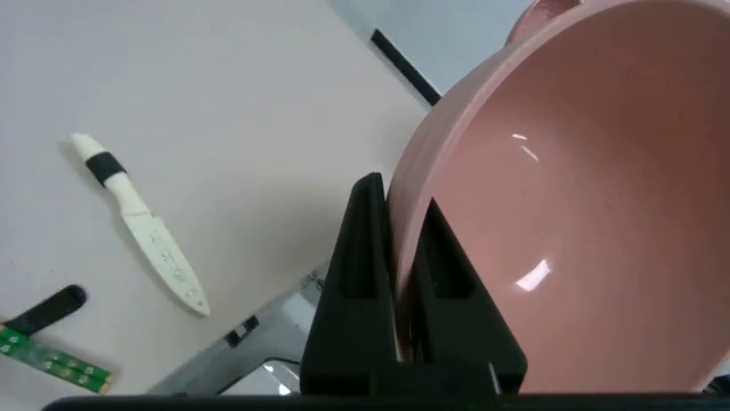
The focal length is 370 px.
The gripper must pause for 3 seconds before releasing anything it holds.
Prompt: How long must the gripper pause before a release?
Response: It must pause for 3 seconds.

Prompt: Please report the distance between the lens and the surface at column 710, row 86. Reply in plain English.
Response: 121 mm, roughly.

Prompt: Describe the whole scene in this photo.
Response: A black gripper holds the rim of a glossy pink bowl, which fills much of the right side of the view. To the left, a white knife with a black band lies on a pale surface, with a green patterned item and a dark rounded object near the lower left corner. Some grey and clear items are partly visible behind the gripper.

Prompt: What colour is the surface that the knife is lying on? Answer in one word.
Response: White

Prompt: Is the surface at column 219, row 50 nearer the camera than the green-patterned utensil at pixel column 51, row 360, or is it the reverse? Reply in plain English.
Response: The green-patterned utensil at pixel column 51, row 360, by the look of it.

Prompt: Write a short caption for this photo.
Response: Gripper holding a pink bowl's rim

